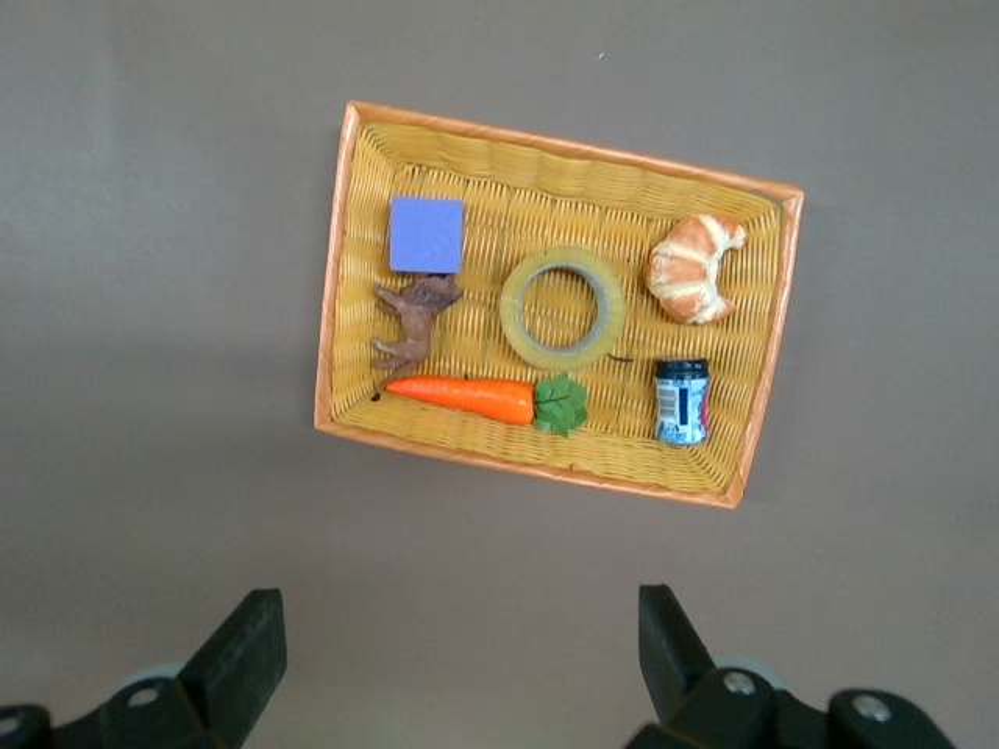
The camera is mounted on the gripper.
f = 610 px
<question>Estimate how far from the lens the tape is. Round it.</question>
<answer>53 cm</answer>
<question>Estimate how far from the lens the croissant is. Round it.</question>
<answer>53 cm</answer>
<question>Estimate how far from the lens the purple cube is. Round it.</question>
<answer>50 cm</answer>
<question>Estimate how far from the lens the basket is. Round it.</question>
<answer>56 cm</answer>
